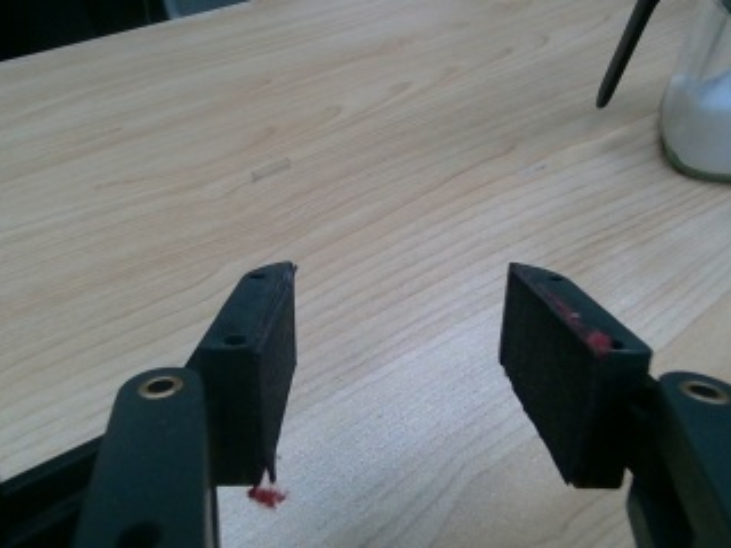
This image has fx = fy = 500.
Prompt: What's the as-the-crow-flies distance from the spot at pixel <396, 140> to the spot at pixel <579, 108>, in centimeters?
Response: Somewhere around 10.5cm.

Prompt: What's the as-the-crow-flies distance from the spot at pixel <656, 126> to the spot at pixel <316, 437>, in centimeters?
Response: Somewhere around 23.5cm.

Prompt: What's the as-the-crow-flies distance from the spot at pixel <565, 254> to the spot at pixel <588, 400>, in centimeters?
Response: Somewhere around 13.3cm.

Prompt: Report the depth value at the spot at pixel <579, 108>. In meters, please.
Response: 0.276m or so.

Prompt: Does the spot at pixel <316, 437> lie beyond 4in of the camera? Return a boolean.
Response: True

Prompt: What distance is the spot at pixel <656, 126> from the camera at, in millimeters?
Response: About 258mm from the camera.

